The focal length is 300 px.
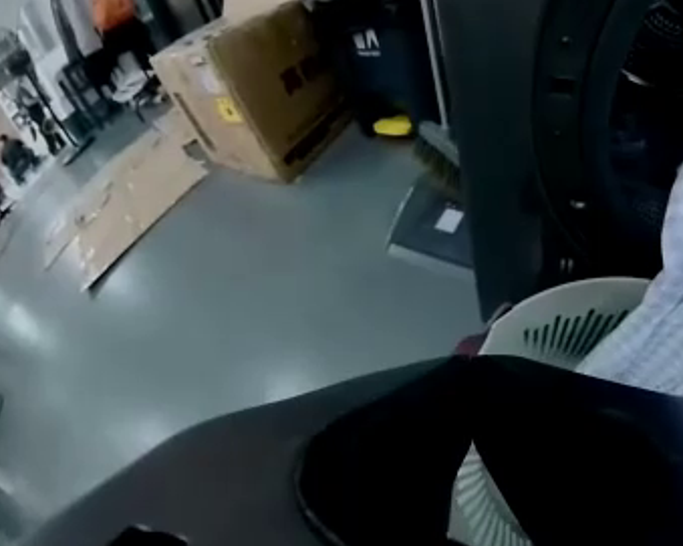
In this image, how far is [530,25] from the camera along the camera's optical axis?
111 mm

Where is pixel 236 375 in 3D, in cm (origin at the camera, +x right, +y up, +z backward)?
(-23.5, -22.5, -71.3)

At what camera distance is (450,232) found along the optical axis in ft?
2.175

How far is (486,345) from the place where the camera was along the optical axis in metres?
0.271

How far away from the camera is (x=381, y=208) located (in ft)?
2.600

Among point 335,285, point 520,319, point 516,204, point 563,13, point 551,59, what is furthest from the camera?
point 335,285

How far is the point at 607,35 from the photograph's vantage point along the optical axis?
90 mm

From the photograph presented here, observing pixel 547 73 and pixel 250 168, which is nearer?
pixel 547 73

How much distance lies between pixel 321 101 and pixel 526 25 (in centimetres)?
95.0

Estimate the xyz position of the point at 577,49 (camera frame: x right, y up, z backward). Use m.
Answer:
(0.128, 0.131, -0.109)

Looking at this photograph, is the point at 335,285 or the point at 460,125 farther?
the point at 335,285

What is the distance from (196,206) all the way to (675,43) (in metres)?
1.439

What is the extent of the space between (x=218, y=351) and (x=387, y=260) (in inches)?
17.83

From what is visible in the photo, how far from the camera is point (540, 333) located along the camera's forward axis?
30.5cm

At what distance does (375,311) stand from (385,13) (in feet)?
2.226

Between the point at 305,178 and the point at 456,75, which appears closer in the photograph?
the point at 456,75

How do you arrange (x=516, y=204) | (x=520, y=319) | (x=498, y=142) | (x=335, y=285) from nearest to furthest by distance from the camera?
(x=498, y=142)
(x=516, y=204)
(x=520, y=319)
(x=335, y=285)

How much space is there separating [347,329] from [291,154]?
0.591m

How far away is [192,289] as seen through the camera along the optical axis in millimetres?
909

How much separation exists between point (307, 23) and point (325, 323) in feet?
2.786

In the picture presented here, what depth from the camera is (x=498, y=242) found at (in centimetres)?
29.8

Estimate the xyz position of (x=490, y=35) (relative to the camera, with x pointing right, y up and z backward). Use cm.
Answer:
(7.9, 14.3, -13.2)

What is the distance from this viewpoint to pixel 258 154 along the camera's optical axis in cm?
92.5
